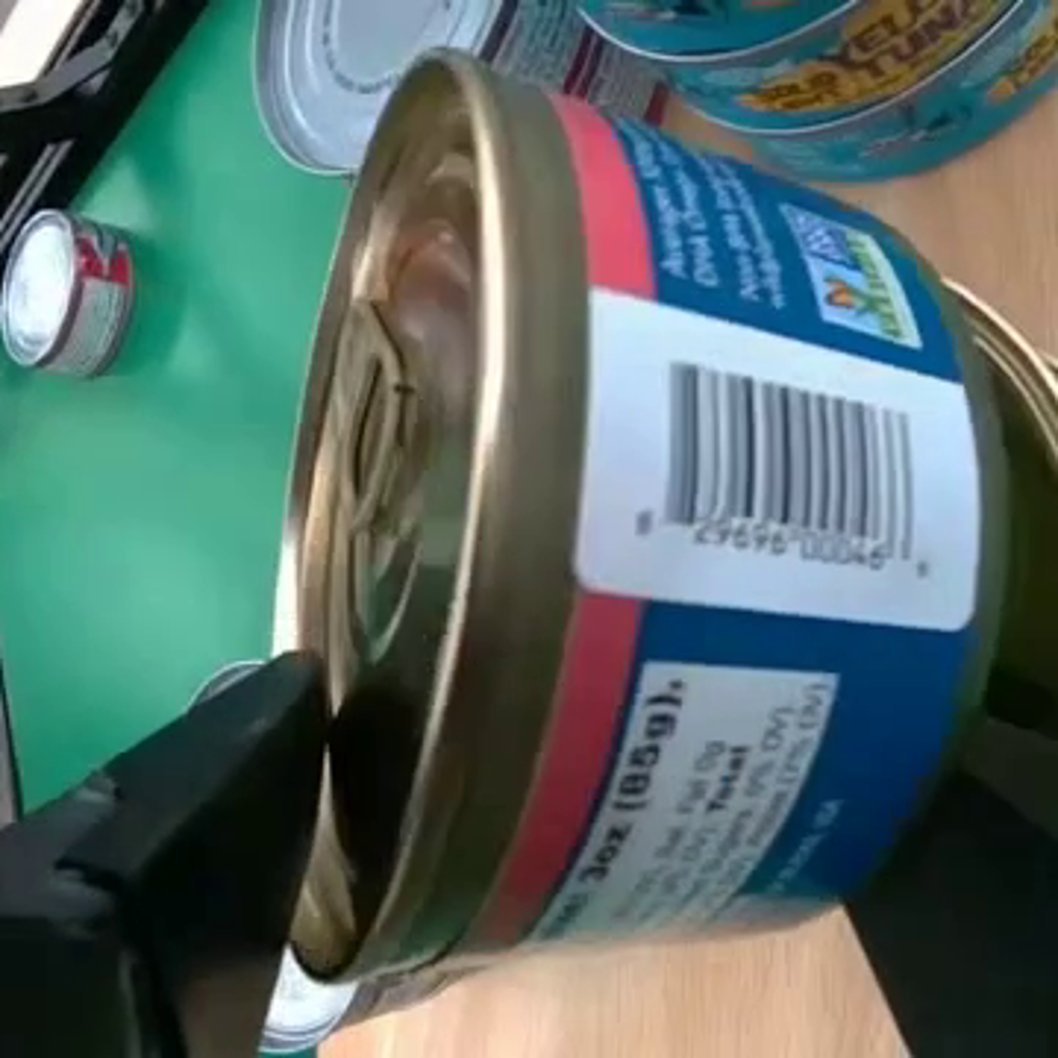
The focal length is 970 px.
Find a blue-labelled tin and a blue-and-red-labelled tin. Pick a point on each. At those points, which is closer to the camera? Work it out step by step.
Blue-labelled tin: pixel (786, 89), depth ≈ 16.4 cm
Blue-and-red-labelled tin: pixel (642, 553), depth ≈ 6.3 cm
Depths: 6.3 < 16.4
Closer to the camera: blue-and-red-labelled tin
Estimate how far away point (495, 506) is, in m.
0.061
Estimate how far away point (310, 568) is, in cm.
11.6
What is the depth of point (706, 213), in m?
0.072
